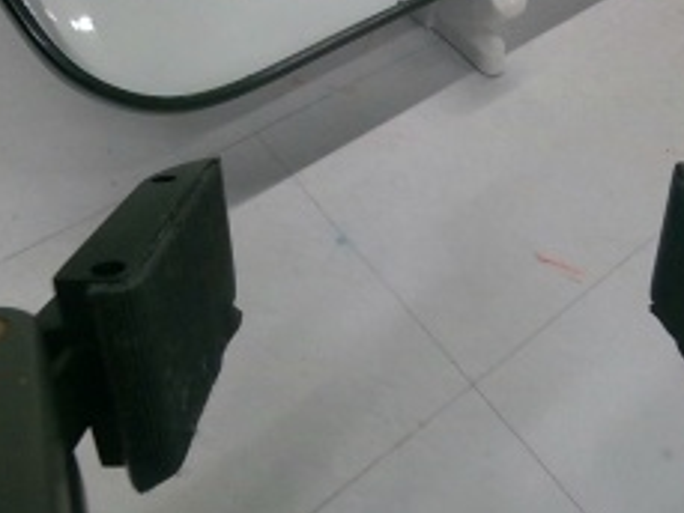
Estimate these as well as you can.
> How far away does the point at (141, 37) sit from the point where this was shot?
15cm
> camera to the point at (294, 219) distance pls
17cm
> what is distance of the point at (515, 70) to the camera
20cm
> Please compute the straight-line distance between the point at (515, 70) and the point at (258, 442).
14cm
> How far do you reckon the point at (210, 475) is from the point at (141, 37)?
10cm
